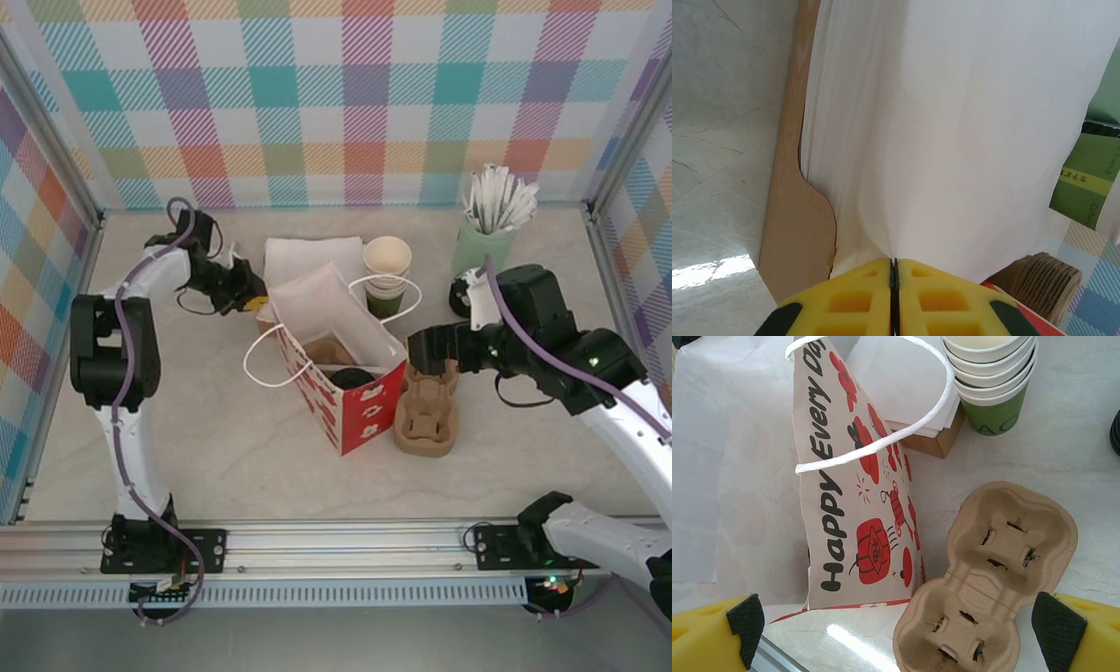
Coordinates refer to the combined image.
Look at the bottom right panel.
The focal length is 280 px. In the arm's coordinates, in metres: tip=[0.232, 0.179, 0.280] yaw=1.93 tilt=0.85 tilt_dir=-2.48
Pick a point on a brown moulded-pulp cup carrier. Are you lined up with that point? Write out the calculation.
Brown moulded-pulp cup carrier: at (987, 575)
Spot straight below the gripper: (960, 604)
Offset right in the image ≈ 0.028 m
Offset up in the image ≈ 0.026 m
Image right, in the arm's axes = (cos(yaw), sin(yaw)) = (cos(1.93), sin(1.93)) = (-0.352, 0.936)
Image up, in the arm's axes = (-sin(yaw), cos(yaw)) = (-0.936, -0.352)
Move = offset right × image right + offset up × image up = 0.028 × (-0.352, 0.936) + 0.026 × (-0.936, -0.352) = (-0.034, 0.017) m
Target = tip + move = (0.232, 0.179) + (-0.034, 0.017) = (0.198, 0.196) m
Distance to move = √((-0.034)² + 0.017²) = 0.038 m
Lined up (within 0.02 m)? 0.038 ≥ 0.02, so no
